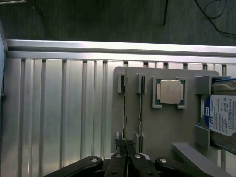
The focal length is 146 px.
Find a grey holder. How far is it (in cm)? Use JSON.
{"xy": [166, 136], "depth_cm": 27.5}
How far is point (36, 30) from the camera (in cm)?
111.1
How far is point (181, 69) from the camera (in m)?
0.285
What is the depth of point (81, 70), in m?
0.283
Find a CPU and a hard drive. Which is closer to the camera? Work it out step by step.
CPU: pixel (170, 91), depth ≈ 26.4 cm
Hard drive: pixel (222, 116), depth ≈ 21.6 cm
Depths: 21.6 < 26.4
Answer: hard drive
